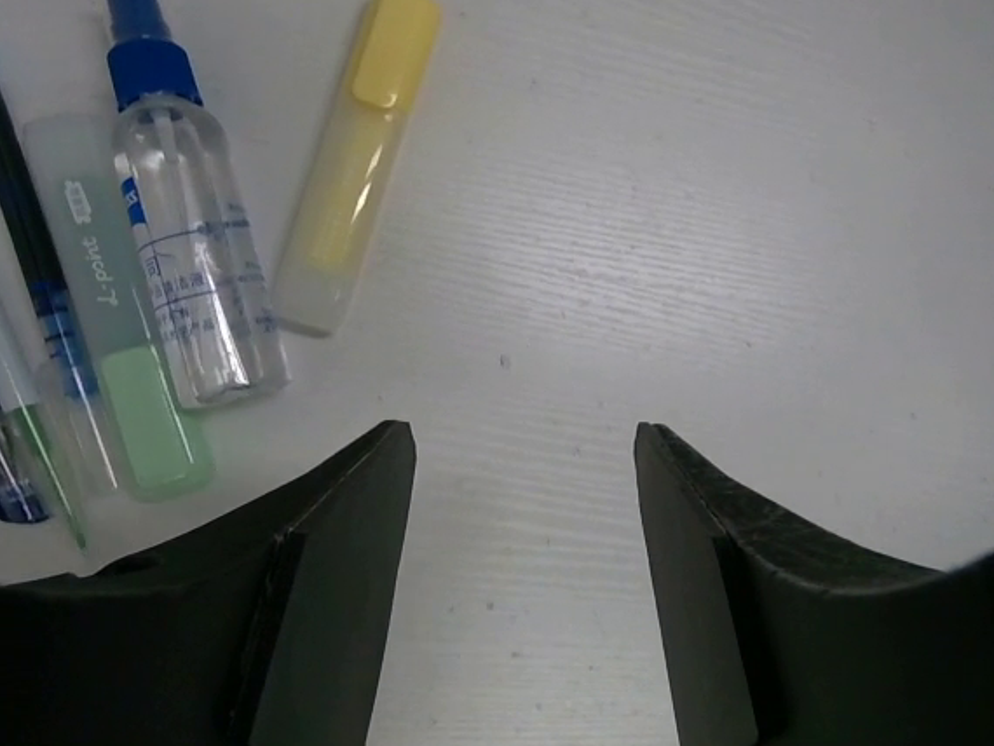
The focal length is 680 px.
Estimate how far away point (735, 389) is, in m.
0.263
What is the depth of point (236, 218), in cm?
20.4
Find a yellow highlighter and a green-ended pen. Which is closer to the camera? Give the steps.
Yellow highlighter: pixel (356, 161), depth ≈ 22.0 cm
Green-ended pen: pixel (135, 406), depth ≈ 19.8 cm
Comparison: 19.8 < 22.0
Answer: green-ended pen
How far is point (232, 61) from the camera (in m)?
0.224
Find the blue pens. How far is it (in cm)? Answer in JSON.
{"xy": [61, 339], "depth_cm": 20.1}
